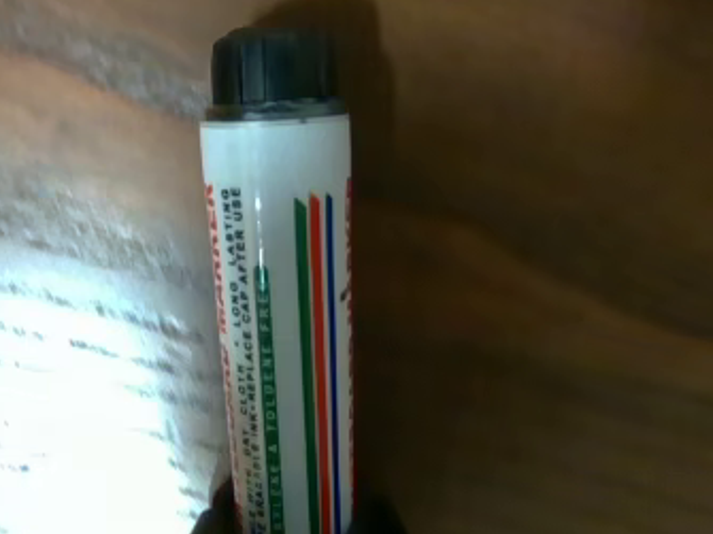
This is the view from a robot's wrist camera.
> Estimate the real-world distance between the spot at pixel (x=320, y=501) and the spot at pixel (x=152, y=249).
It comes to 3.8 cm.
> Identify the one closer to the camera: the spot at pixel (x=184, y=520) or the spot at pixel (x=320, y=501).
Pretty sure it's the spot at pixel (x=320, y=501).
> Compute the depth of the spot at pixel (x=152, y=249) in camera coordinates.
I'd say 8.7 cm.
